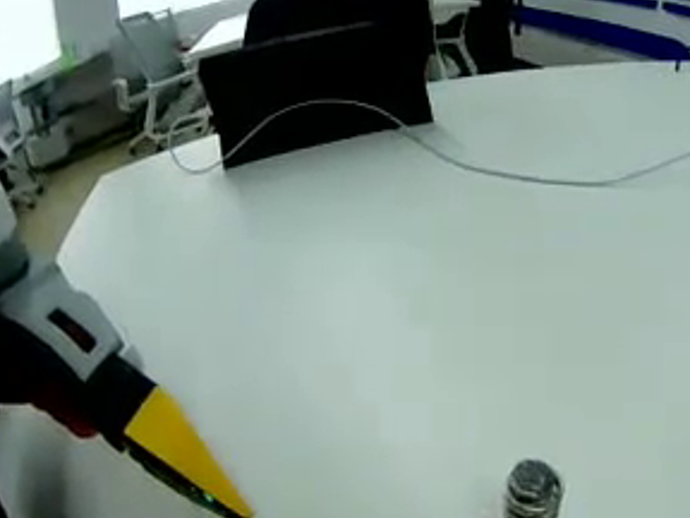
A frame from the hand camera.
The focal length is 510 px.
Query: what is distance of the small coiled spring seen at column 533, row 516 to the camera
No need to be exact. Tell me briefly.
Result: It's 11 centimetres away.
Query: Which one is more in the foreground, the surface at column 664, row 447 or the surface at column 595, row 58? Tell me briefly.
Result: Going with the surface at column 664, row 447.
Query: How far does the surface at column 360, row 104 lie from the point of view of this shot? No need to be exact. Tell me briefly.
Result: Roughly 51 centimetres.
Query: For this image, determine the depth of the surface at column 97, row 229. No need to be exact. Tell me briefly.
Result: Approximately 47 centimetres.
Query: What's the length of the vector from the small coiled spring seen at column 533, row 516 to the surface at column 360, row 104? No need to be exact. Tell me briefly.
Result: ~46 centimetres
Query: is the surface at column 576, row 73 nearer to camera compared to the surface at column 283, row 363
Write 1 for yes and 0 for no.
Result: 0
Query: What is the depth value of the surface at column 595, row 161? No need to be exact. Tell me briefly.
Result: That's 39 centimetres.
